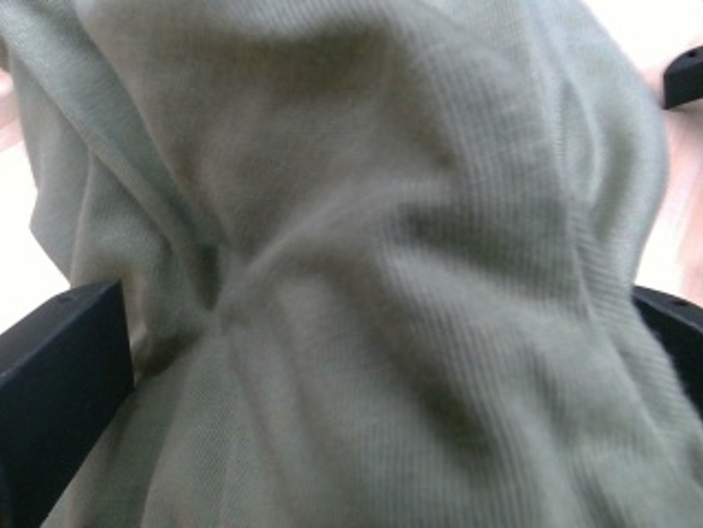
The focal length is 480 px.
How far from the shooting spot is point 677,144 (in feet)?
0.713

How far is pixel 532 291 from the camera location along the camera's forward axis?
5.3 centimetres

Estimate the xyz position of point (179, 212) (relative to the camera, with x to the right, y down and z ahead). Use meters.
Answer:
(-0.029, -0.009, 0.079)

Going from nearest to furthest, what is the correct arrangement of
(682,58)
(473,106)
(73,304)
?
(473,106) → (73,304) → (682,58)

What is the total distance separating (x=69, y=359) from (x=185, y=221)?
0.092ft

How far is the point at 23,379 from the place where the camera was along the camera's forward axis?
5.8cm

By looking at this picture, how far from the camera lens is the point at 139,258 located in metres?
0.080

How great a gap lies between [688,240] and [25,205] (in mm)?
235

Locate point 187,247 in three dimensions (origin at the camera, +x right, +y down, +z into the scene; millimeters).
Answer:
(-28, -3, 80)

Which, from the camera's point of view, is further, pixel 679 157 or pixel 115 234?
pixel 679 157

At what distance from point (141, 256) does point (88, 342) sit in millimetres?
16

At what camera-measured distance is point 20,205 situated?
133 mm

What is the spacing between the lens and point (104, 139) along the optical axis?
77mm

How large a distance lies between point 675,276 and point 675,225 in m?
0.024

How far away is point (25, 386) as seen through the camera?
0.059 meters

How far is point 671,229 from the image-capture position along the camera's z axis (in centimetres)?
19.4
